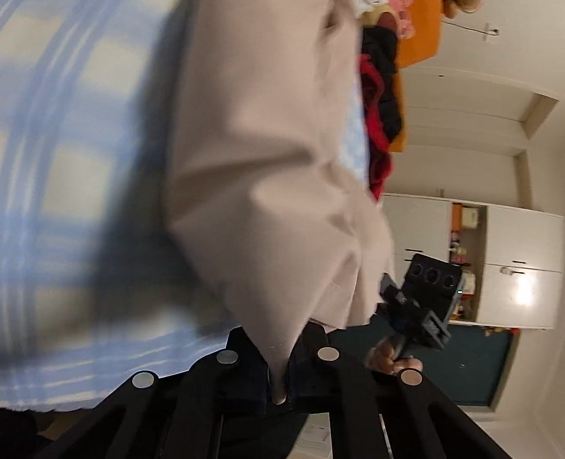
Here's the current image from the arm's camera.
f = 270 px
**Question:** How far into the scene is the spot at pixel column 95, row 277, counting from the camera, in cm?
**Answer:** 9.1 centimeters

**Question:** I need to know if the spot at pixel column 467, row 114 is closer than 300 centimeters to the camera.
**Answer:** yes

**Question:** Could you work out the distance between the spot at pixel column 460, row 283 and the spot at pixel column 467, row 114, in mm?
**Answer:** 2660 millimeters

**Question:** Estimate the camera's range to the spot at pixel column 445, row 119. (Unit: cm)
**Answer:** 215.6 centimeters

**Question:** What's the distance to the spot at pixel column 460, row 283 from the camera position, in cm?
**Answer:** 26.7 centimeters

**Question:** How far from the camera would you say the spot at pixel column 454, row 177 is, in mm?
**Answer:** 2291 millimeters

